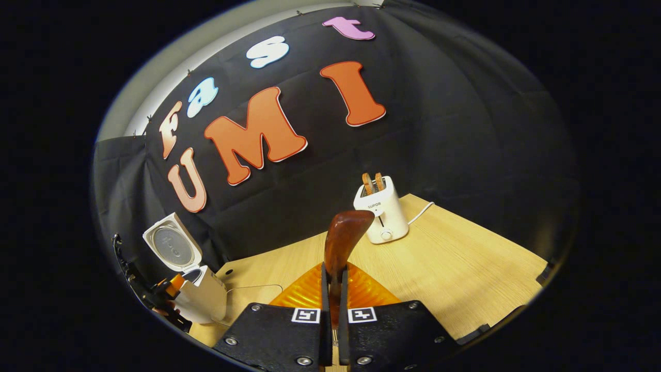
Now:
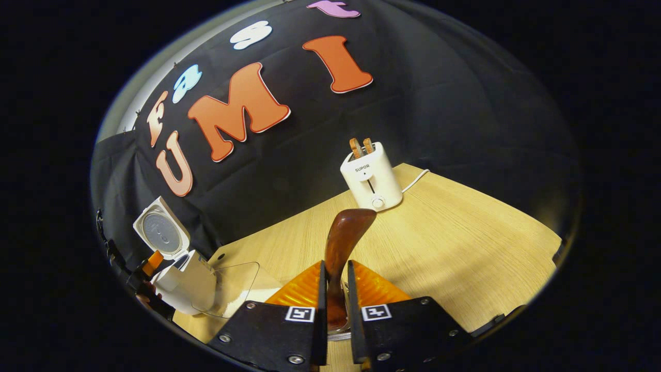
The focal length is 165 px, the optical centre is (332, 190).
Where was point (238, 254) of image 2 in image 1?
[248, 272]
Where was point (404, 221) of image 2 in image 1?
[408, 251]
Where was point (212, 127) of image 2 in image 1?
[229, 151]
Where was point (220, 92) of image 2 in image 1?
[238, 115]
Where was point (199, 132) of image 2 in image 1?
[216, 154]
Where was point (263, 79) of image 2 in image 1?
[281, 107]
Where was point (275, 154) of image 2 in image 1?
[290, 183]
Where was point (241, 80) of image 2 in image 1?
[259, 105]
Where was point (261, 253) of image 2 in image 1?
[273, 273]
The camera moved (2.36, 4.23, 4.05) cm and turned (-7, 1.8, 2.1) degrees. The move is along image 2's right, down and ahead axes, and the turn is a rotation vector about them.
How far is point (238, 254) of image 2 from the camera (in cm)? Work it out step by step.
Same point in image 1: (248, 272)
Lens distortion: too large to triangulate
Depth ~ 54.8 cm
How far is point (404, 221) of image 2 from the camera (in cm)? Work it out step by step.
Same point in image 1: (408, 251)
Lens distortion: too large to triangulate
Depth ~ 33.8 cm
